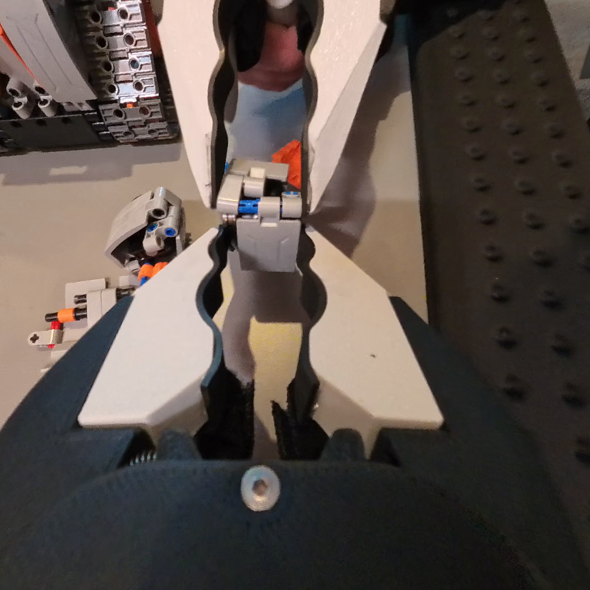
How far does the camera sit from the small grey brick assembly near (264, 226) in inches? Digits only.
5

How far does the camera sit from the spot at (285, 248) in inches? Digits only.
5

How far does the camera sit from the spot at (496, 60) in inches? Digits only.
9

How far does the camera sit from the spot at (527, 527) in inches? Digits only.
2

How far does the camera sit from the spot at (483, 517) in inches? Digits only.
2

